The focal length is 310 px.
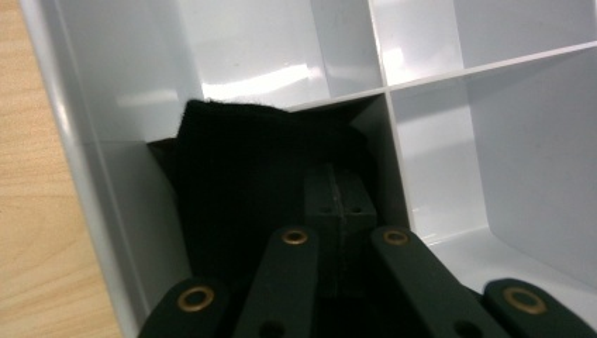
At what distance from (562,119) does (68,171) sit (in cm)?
17.7

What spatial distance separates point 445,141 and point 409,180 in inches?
0.95

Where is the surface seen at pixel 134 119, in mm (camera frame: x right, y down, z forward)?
(-38, -11, 70)

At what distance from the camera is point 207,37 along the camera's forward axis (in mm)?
121

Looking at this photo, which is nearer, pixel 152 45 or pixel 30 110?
pixel 152 45

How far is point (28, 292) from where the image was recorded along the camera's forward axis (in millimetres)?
123

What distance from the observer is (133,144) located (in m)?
0.066

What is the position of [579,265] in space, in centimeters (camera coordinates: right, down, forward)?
(9.3, 3.2, 10.0)

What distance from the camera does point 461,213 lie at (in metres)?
0.140

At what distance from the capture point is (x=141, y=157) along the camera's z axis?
0.070 metres

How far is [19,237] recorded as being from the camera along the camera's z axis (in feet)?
0.395

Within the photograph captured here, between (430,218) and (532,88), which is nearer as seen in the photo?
(532,88)

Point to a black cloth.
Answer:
(240, 183)

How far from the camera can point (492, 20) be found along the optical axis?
0.114 m

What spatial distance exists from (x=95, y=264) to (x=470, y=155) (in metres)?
0.169

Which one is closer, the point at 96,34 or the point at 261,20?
the point at 96,34

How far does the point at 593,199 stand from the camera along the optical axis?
3.61 inches
